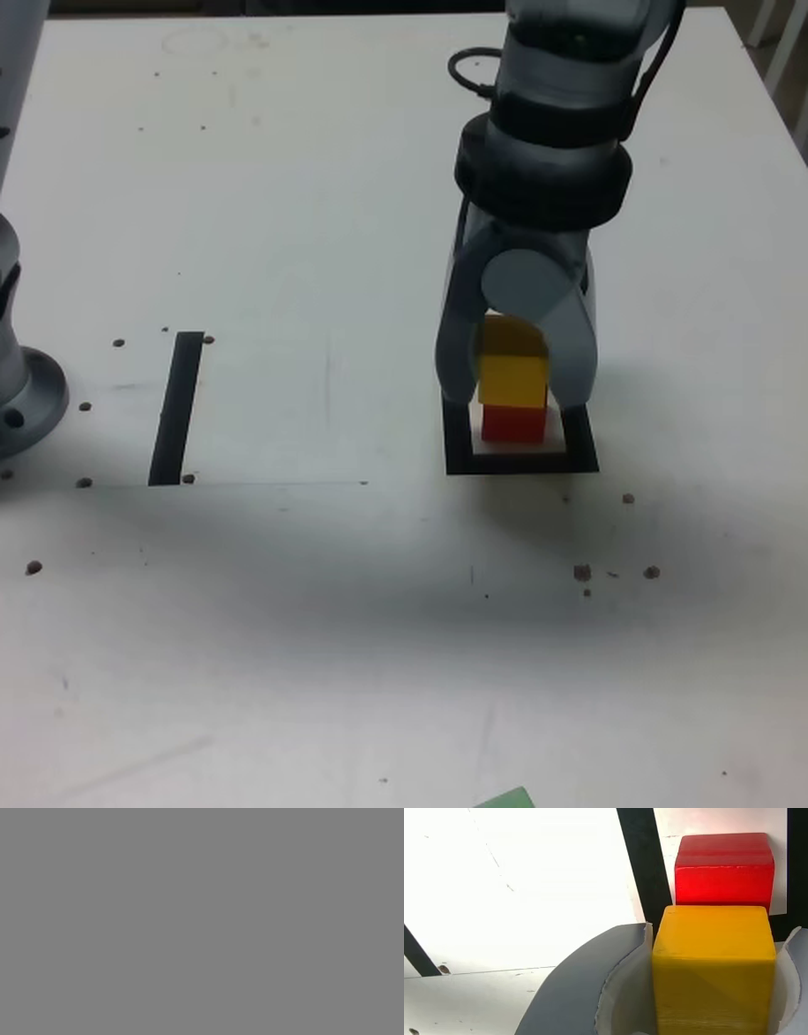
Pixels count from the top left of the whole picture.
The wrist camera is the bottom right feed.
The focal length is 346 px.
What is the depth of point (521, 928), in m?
0.223
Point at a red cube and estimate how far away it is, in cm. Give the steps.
Pixel: (725, 870)
Opposite edges: (675, 865), (774, 872)
Size in the image = √((774 - 675)² + (872 - 865)²) = 99 px
Physical size ≈ 3.9 cm
Depth = focal length × physical size / size in the image = 346 × 3.9 / 99 = 13.6 cm
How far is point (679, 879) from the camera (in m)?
0.144
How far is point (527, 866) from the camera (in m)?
0.196
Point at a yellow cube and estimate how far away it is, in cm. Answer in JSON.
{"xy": [714, 972], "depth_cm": 11.0}
